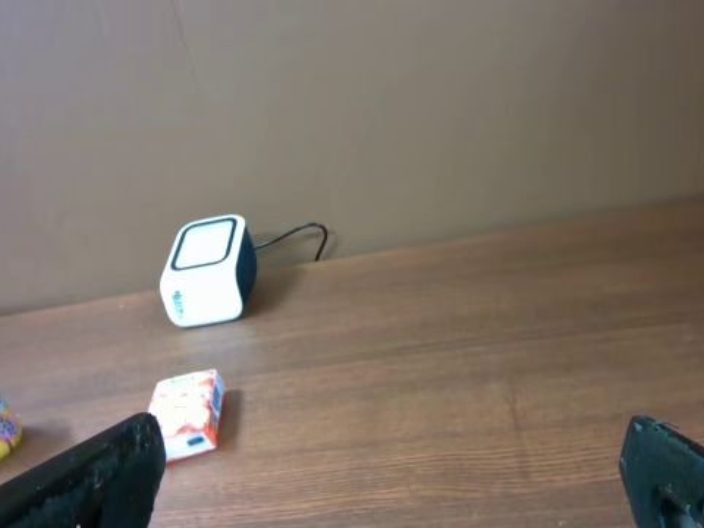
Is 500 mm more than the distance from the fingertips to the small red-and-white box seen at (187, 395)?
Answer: Yes.
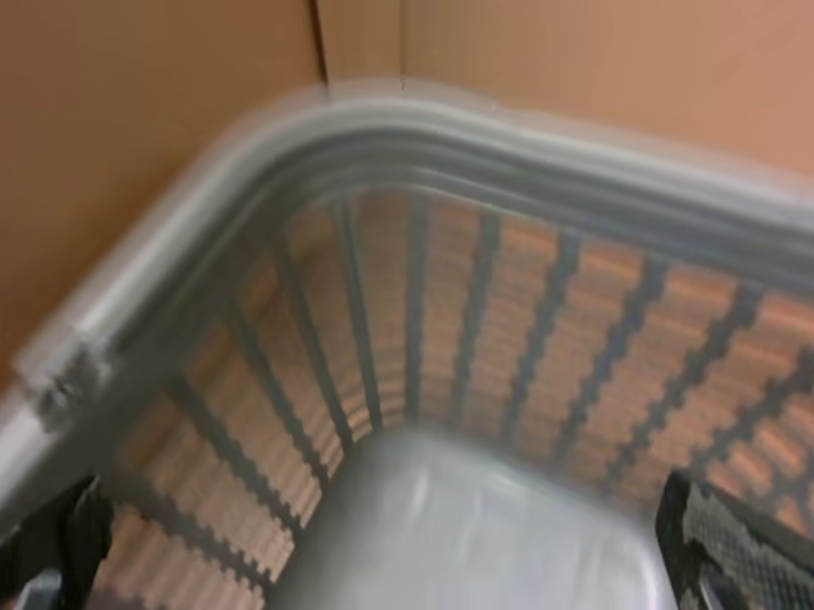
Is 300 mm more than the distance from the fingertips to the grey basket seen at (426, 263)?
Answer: Yes.
